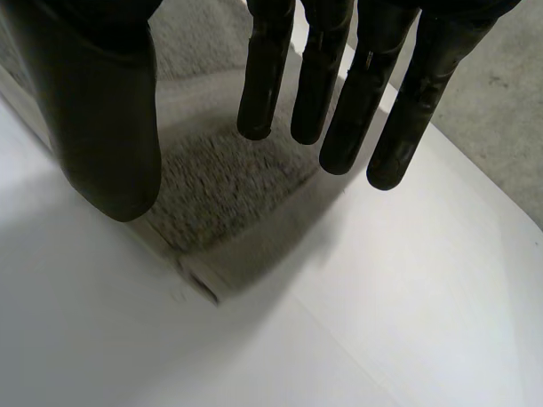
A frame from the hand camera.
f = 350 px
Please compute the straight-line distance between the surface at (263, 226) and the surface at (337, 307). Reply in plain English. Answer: It's about 4.8 centimetres.
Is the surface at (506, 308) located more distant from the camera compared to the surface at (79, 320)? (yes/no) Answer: yes
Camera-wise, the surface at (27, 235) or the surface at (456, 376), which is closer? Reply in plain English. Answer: Going with the surface at (27, 235).
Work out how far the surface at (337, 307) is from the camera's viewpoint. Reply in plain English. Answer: 15.5 centimetres, roughly.
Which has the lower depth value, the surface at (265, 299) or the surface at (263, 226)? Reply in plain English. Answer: The closer one is the surface at (265, 299).
